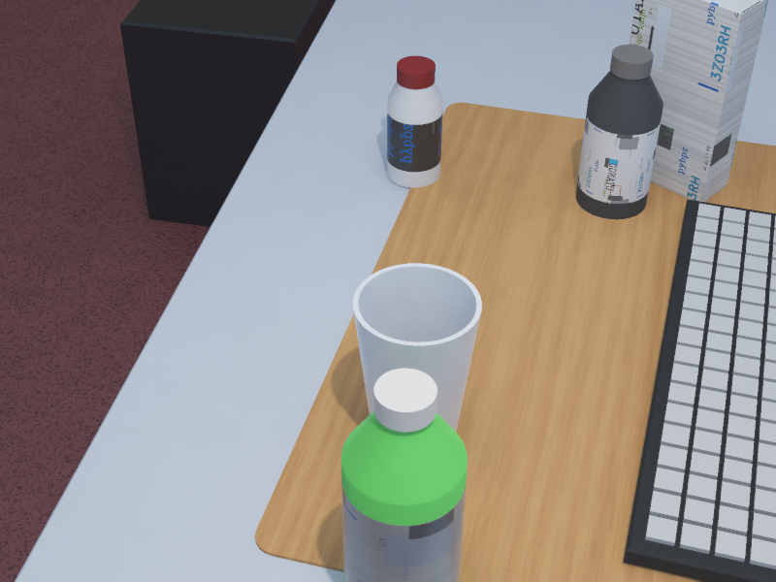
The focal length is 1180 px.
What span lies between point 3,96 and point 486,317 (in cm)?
190.0

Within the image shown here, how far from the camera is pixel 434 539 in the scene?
0.586 m

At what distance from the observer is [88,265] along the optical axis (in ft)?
6.643

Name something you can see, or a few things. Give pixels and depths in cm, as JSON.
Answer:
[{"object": "bottle", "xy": [620, 137], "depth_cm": 87.9}]

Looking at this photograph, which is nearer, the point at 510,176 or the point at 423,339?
the point at 423,339

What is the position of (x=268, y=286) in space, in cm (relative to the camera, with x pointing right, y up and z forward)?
(-8.7, 0.3, 86.2)

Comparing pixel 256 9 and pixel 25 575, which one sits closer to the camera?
pixel 25 575

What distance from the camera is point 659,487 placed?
689mm

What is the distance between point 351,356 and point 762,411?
268mm

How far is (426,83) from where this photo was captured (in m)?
0.909

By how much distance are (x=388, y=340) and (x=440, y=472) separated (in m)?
0.106

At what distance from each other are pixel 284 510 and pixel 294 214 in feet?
0.994

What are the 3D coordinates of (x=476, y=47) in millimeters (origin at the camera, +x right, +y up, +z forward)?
(86, 237, 1152)

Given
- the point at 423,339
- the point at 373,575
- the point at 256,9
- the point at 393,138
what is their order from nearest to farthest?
1. the point at 373,575
2. the point at 423,339
3. the point at 393,138
4. the point at 256,9

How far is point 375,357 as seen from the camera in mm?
668

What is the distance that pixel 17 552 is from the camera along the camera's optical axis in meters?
1.550

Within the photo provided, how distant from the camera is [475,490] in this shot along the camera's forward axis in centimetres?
70.9

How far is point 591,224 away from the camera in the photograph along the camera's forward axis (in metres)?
0.920
